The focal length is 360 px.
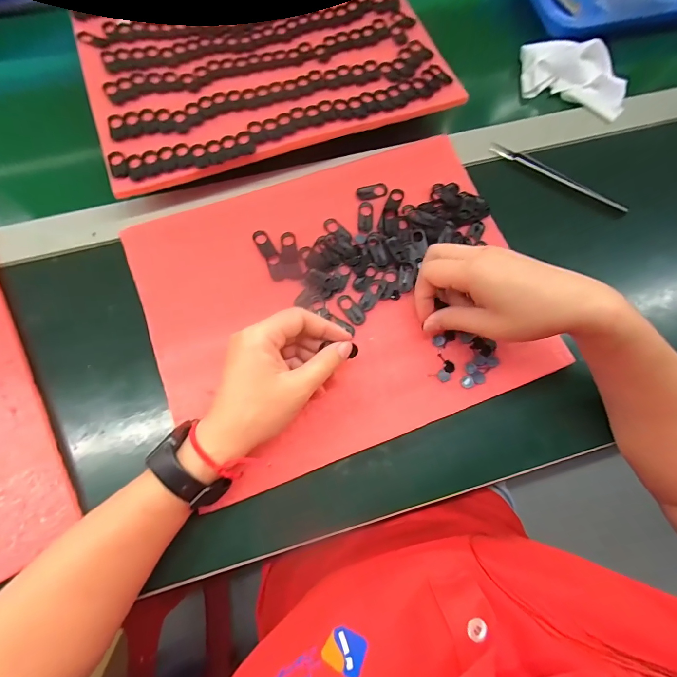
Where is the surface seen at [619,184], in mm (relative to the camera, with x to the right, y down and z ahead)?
(450, -246, 583)

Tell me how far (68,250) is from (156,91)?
0.590ft

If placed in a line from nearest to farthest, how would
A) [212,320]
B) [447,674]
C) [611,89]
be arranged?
[447,674]
[212,320]
[611,89]

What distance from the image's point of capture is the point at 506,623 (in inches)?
8.07

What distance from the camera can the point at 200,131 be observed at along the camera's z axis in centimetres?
34.5

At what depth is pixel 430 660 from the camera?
0.644 ft

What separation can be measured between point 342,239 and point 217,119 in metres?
0.17

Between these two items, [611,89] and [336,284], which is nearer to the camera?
[336,284]

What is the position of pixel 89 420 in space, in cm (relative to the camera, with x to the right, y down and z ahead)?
(-20.7, 6.8, 30.5)

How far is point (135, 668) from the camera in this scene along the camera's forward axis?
0.53 meters

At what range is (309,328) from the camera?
27.5 cm

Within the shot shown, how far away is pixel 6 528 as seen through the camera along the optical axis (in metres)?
0.27

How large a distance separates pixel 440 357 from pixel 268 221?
0.671 ft

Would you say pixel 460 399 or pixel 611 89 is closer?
pixel 460 399

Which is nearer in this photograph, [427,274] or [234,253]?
[427,274]

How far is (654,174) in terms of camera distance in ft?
1.72

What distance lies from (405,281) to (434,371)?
87 mm

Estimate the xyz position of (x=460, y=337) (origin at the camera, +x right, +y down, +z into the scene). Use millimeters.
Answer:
(109, -1, 328)

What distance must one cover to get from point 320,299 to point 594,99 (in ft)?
1.33

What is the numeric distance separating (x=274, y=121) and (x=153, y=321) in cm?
21.8

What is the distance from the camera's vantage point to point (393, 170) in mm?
369

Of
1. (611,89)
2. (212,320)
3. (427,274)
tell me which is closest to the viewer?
(427,274)

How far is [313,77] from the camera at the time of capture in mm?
376
